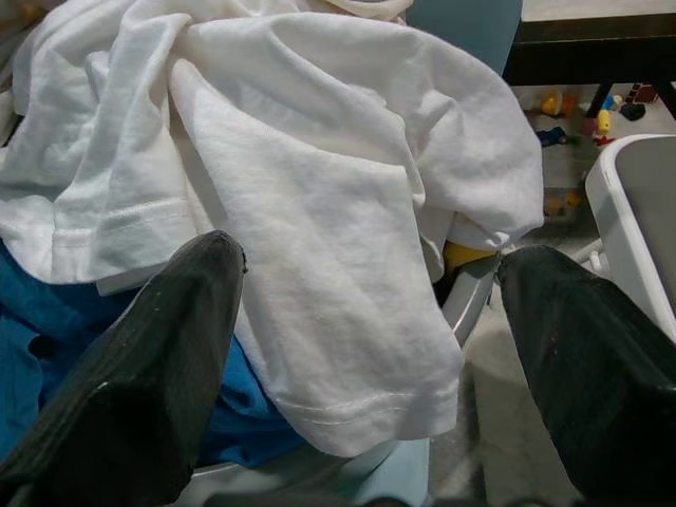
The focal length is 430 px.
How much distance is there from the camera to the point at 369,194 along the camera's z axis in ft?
0.417

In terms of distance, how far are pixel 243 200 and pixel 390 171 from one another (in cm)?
4.5

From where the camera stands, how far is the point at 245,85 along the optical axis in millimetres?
123

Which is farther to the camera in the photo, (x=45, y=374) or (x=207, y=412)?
(x=45, y=374)

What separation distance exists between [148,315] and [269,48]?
86mm

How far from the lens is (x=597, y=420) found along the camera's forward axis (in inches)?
2.62

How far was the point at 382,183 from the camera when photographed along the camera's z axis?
0.422 ft

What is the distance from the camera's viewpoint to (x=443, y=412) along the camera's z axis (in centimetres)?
12.7

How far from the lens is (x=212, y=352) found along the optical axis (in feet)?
0.275

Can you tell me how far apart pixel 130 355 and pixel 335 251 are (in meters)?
0.069

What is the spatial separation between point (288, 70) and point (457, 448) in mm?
746

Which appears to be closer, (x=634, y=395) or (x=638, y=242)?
(x=634, y=395)

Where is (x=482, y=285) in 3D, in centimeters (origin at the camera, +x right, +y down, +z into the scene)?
(5.7, 1.4, 17.1)

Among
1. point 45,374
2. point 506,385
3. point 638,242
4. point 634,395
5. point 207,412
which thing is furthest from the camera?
point 506,385

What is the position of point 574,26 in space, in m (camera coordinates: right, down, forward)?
(0.328, -0.313, 0.593)

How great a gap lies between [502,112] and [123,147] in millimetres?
135

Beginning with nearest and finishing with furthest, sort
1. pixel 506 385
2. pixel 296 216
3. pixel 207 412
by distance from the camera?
pixel 207 412
pixel 296 216
pixel 506 385

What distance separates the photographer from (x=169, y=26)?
0.124m

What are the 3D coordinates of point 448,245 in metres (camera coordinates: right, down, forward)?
(0.041, -0.002, 0.163)

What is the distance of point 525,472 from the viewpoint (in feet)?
2.233

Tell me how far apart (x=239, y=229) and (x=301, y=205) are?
0.74 inches

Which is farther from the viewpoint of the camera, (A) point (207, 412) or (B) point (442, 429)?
(B) point (442, 429)

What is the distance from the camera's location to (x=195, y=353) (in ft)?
0.235
